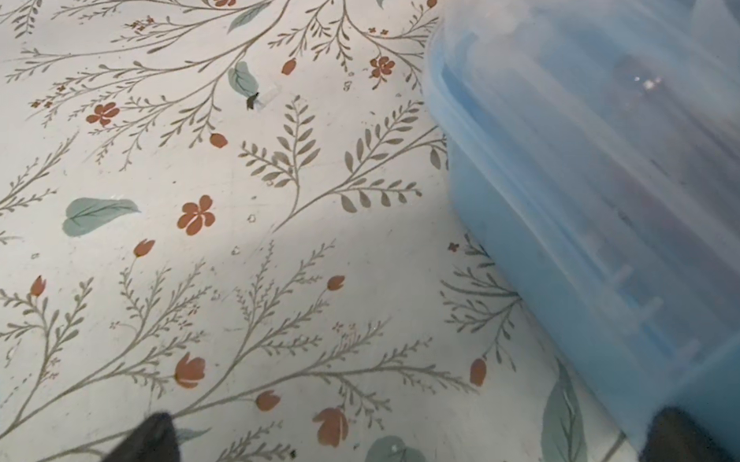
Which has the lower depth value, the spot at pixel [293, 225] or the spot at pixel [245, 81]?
the spot at pixel [293, 225]
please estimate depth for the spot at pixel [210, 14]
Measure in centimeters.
approx. 29.1 cm
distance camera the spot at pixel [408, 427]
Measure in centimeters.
approx. 18.8 cm
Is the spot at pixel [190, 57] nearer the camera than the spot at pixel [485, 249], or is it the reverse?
the spot at pixel [485, 249]
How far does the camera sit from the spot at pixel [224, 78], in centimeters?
approx. 26.8 cm
